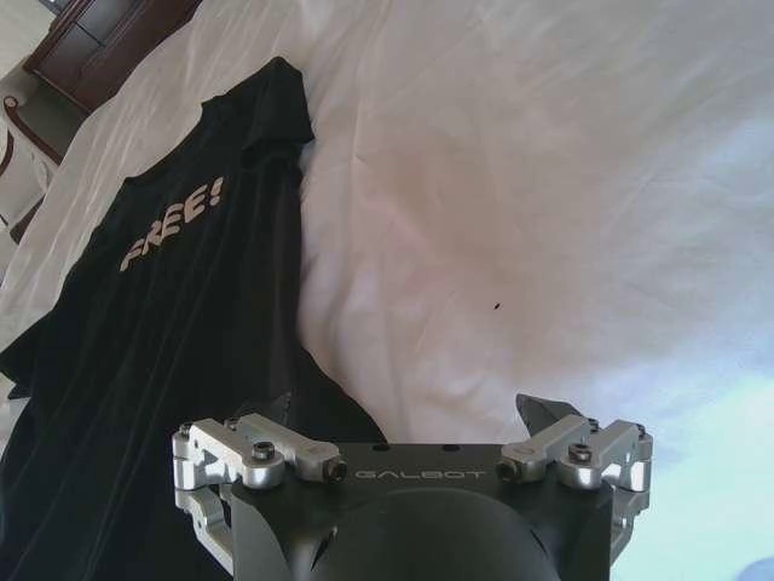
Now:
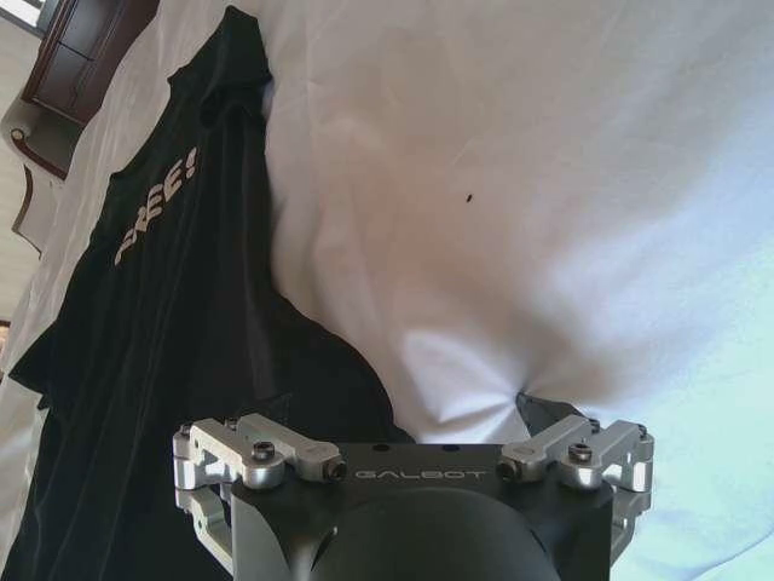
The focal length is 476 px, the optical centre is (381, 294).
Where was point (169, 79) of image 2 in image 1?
[202, 103]
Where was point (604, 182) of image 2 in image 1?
[608, 322]
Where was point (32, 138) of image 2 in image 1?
[24, 108]
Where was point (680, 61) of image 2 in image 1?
[678, 242]
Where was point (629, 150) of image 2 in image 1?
[631, 302]
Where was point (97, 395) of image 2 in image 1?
[84, 399]
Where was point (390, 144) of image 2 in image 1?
[426, 237]
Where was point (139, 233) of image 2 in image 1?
[152, 245]
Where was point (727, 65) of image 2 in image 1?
[711, 257]
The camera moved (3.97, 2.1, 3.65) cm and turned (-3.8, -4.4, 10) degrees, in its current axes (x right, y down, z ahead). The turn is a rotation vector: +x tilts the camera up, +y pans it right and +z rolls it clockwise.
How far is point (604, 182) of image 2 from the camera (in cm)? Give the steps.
In image 1: (608, 322)
Lens distortion: small
Corrected for the turn = (608, 322) rotated by (3.8, 4.4, -10) degrees = (653, 246)
Shift in y = 246 − 182 = 64 px
Pixels from centre = 246 − 294 = -48 px
Depth = (focal length × move down − pixels from centre × move ahead) / shift = (476 × 2.1 − (-48) × 3.65) / 64 = (999.6 − (-175.2)) / 64 = 1174.8 / 64 = 18.4 cm
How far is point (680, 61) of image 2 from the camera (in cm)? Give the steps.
In image 1: (678, 242)
Lens distortion: small
Corrected for the turn = (678, 242) rotated by (3.8, 4.4, -10) degrees = (718, 149)
Shift in y = 149 − 61 = 88 px
Pixels from centre = 149 − 294 = -145 px
Depth = (focal length × move down − pixels from centre × move ahead) / shift = (476 × 2.1 − (-145) × 3.65) / 88 = (999.6 − (-529.25)) / 88 = 1528.85 / 88 = 17.4 cm
